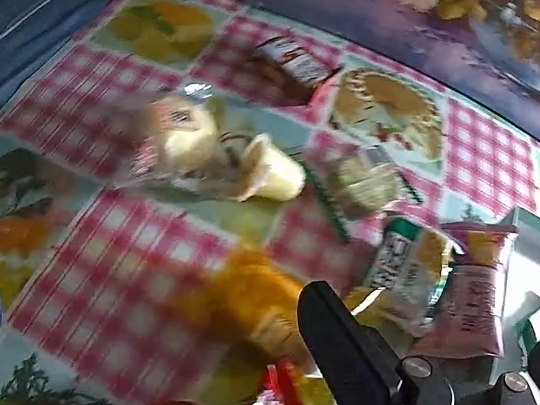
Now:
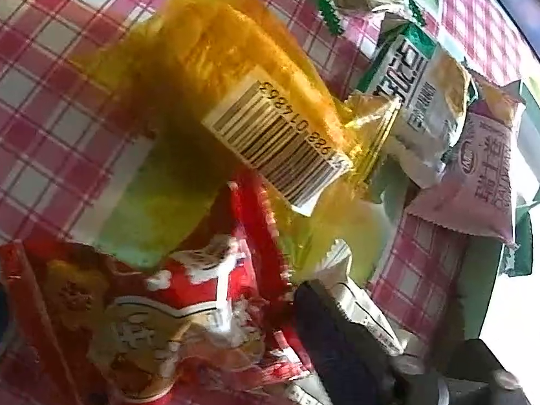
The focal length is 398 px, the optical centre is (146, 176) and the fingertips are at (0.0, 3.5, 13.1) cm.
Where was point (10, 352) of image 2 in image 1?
out of view
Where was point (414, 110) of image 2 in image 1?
[401, 288]
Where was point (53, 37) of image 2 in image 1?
[160, 286]
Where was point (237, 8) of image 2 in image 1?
[265, 262]
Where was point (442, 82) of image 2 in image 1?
[425, 258]
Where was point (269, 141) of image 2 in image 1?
[288, 343]
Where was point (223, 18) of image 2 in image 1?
[254, 277]
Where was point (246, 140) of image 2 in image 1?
[275, 344]
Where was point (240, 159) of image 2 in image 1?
[273, 353]
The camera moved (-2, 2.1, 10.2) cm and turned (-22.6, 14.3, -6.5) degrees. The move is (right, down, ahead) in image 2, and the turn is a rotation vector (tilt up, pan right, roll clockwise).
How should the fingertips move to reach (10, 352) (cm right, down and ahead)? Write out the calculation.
Match in image 1: out of view, so can't triangulate
Estimated depth ≈ 11.9 cm
Right of the camera ≈ -4.6 cm
Down from the camera ≈ 5.9 cm
Offset = (right, down, depth) - fingertips = (-4.6, 5.9, 11.9) - (0.0, 3.5, 13.1) = (-4.6, 2.4, -1.2) cm
Would the fingertips close on that exact spot? no
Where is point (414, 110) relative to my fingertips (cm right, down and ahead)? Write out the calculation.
Match in image 1: (401, 288)
Lens distortion: large, but it mostly cancels out here
With the camera's turn undone = (401, 288) rotated by (22.6, -14.3, 6.5) degrees = (267, 143)
Parallax in x = 267 - 414 = -147 px
Pixels from centre = 267 - 146 = 121 px
Depth = (focal length · move right - pixels from centre · move ahead) / parallax = (398 · (-2) - 121 · 10.2) / (-147) = (-796 - 1234.2) / (-147) = -2030.2 / (-147) = 13.8 cm
Right of the camera ≈ 11.2 cm
Down from the camera ≈ -2.8 cm
Offset = (right, down, depth) - fingertips = (11.2, -2.8, 13.8) - (0.0, 3.5, 13.1) = (11.2, -6.3, 0.7) cm
Would the fingertips close on that exact spot? no
